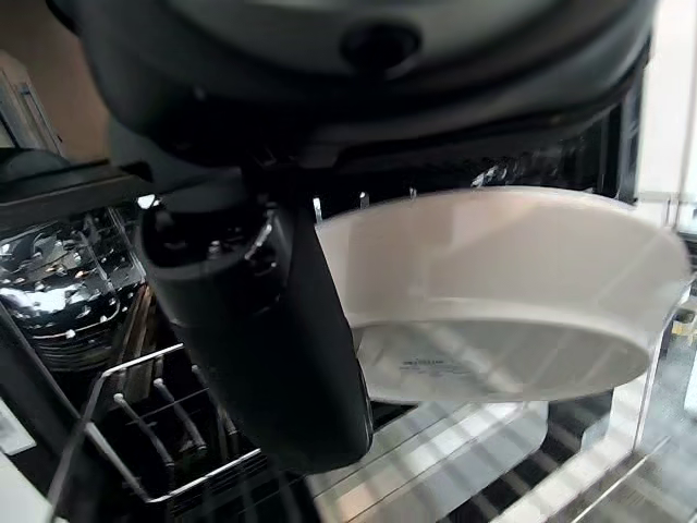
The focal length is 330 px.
is the spot at (554, 246) closer than 7 cm to the camera No
What is the distance between the camera and the spot at (242, 364)? The camera is 6.3 cm from the spot at (242, 364).
How much deeper does the spot at (563, 300) sit in the image than the spot at (327, 371)? Depth difference is 4.4 cm.
Along the viewing direction, how far away is the spot at (143, 128)? Approximately 5.0 cm.
Guess how far the spot at (277, 422) is from the lens. It's 7.2 cm away.
